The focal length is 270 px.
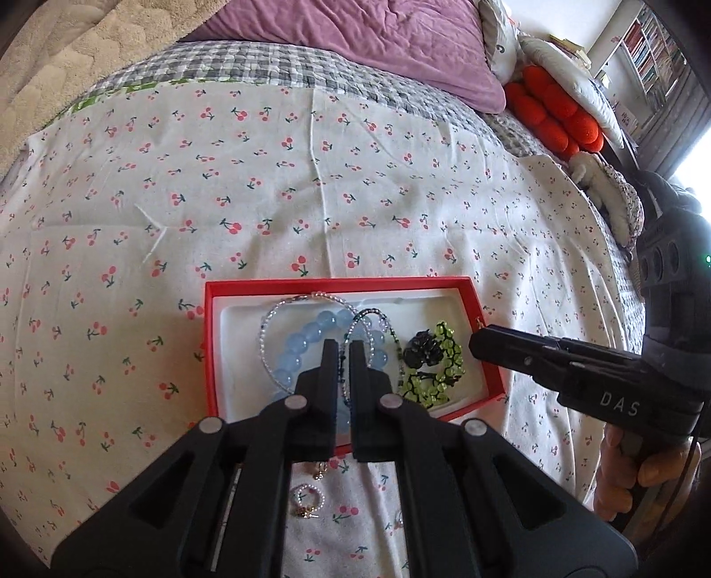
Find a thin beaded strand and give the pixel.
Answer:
(368, 317)

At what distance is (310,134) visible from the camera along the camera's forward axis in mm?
273

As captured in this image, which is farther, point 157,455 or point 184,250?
point 184,250

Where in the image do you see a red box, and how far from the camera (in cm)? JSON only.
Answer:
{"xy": [212, 342], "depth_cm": 12.3}

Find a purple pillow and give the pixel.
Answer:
(355, 40)

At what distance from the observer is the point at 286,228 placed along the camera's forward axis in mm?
218

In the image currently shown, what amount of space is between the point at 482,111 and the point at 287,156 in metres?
0.61

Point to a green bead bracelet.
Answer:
[441,375]

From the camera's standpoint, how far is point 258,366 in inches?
5.22

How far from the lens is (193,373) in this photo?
0.472 feet

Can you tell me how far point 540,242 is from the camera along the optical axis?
0.36 m

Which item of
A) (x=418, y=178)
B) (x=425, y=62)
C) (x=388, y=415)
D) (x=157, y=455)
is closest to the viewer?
(x=388, y=415)

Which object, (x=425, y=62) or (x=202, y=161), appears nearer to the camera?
(x=202, y=161)

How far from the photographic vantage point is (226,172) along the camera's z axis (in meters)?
0.21

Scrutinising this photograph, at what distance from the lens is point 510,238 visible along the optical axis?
1.089 ft

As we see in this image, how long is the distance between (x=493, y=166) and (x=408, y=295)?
0.35 metres

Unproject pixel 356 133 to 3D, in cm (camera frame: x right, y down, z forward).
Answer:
(1.5, -17.6, 29.4)

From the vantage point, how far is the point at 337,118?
0.918ft

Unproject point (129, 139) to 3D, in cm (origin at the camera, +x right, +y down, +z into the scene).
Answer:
(-23.0, -15.1, 19.5)

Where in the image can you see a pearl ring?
[307,500]

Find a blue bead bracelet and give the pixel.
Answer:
[310, 334]

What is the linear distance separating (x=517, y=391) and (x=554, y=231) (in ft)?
1.12

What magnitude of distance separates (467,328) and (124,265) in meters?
0.26
